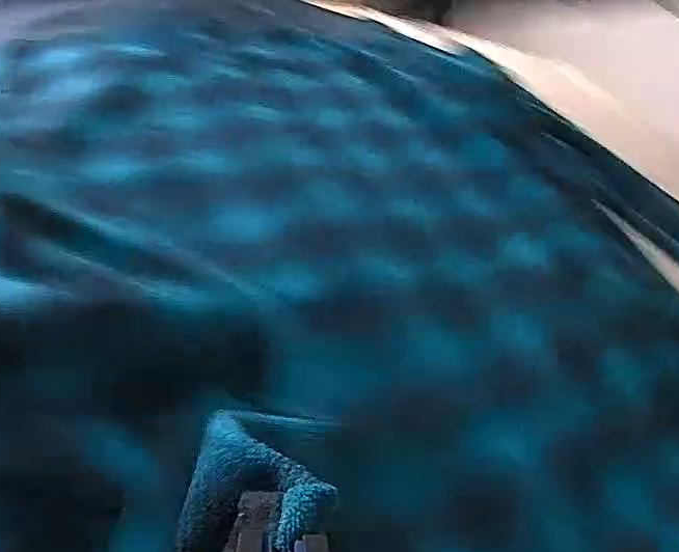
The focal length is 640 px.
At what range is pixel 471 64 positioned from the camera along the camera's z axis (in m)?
0.546

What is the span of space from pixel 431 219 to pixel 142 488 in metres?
0.257

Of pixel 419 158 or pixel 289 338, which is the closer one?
pixel 289 338

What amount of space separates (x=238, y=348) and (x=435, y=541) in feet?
0.360

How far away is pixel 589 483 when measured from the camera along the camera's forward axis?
272 mm

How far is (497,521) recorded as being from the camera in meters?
0.244

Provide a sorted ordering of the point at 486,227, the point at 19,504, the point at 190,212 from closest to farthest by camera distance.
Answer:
1. the point at 19,504
2. the point at 190,212
3. the point at 486,227

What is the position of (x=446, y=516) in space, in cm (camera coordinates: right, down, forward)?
(4.4, 9.4, 24.0)

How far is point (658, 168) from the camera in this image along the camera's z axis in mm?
734

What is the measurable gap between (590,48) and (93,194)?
145.9 centimetres

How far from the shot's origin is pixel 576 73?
96.0 cm

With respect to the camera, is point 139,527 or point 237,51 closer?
point 139,527

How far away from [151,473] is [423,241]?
22.7 cm

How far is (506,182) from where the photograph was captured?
0.456 meters

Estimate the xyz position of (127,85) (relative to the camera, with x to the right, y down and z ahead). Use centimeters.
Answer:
(-14.2, -13.5, 41.0)

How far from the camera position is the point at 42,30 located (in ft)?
1.472

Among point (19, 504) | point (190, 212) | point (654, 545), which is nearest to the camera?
point (19, 504)

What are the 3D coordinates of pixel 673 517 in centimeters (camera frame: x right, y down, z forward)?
(16.7, 11.0, 26.6)

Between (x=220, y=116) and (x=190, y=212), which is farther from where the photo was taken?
(x=220, y=116)

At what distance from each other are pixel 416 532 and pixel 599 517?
94 mm

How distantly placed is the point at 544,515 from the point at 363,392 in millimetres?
97

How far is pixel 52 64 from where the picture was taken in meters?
0.409

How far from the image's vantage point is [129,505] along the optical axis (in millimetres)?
184
